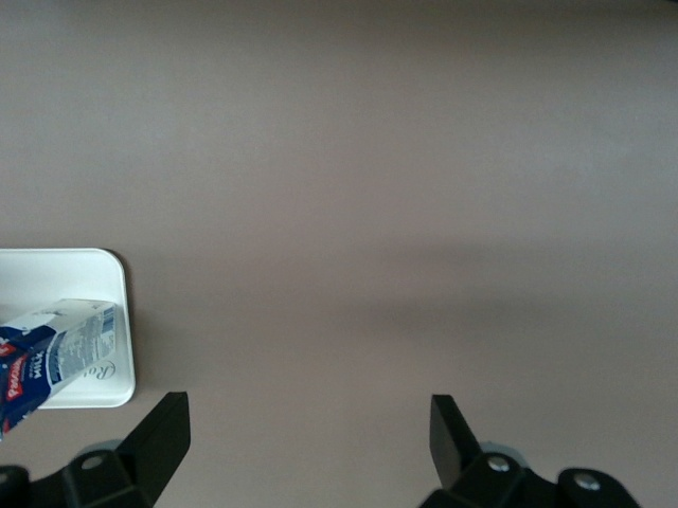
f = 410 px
The carton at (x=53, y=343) lies to the gripper's left.
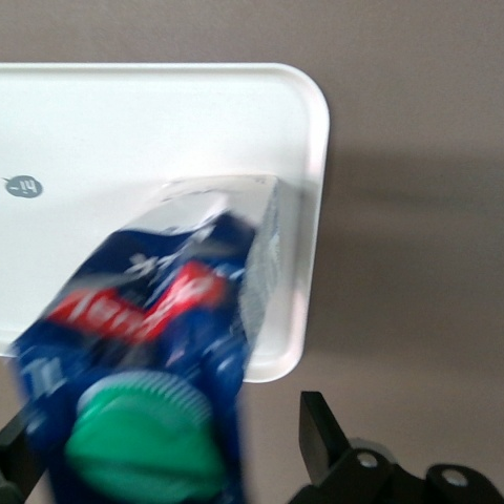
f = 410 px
The tray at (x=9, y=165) lies to the gripper's left.
